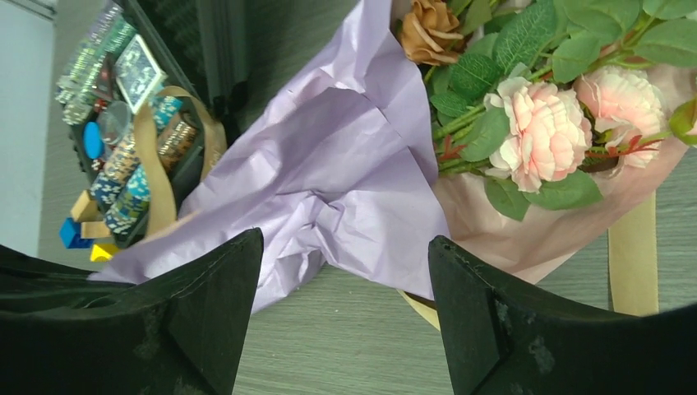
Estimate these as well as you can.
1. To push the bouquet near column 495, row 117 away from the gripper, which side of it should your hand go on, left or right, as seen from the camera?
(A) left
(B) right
A
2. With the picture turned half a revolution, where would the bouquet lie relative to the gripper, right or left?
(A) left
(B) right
A
